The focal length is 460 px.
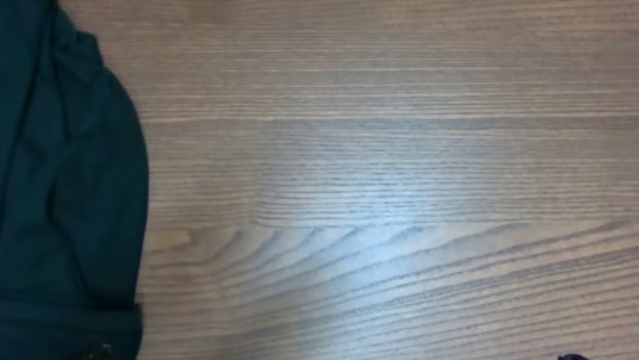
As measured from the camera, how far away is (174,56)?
1.258 feet

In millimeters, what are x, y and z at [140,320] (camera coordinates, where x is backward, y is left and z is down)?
(-341, 135, 106)

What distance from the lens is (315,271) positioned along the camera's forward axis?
1.182 feet

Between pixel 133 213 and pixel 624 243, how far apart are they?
1.354ft

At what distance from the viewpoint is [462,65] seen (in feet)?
1.320

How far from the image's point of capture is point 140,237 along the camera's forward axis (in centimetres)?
35.1

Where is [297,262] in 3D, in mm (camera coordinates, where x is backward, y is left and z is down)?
(-361, 18, 66)

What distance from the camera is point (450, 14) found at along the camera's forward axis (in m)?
0.410

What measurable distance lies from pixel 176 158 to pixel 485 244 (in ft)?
0.864

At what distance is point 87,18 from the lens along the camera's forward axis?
0.384 metres

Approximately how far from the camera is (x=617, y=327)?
37.0 cm

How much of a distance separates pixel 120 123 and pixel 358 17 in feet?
0.707

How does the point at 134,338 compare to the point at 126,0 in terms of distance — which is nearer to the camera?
the point at 134,338

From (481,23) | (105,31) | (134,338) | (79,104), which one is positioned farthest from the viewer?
(481,23)

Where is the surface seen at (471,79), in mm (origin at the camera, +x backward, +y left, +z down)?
(-401, -134, -88)

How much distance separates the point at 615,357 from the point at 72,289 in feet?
1.436

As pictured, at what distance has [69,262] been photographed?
0.328 m

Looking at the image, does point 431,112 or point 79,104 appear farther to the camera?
point 431,112

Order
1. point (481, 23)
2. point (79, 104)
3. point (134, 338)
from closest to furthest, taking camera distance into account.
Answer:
point (134, 338) → point (79, 104) → point (481, 23)

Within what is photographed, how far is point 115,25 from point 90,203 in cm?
14.9

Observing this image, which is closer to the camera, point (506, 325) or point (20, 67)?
point (20, 67)

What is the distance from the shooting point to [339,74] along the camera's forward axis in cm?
39.2

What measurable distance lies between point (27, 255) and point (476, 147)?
355mm
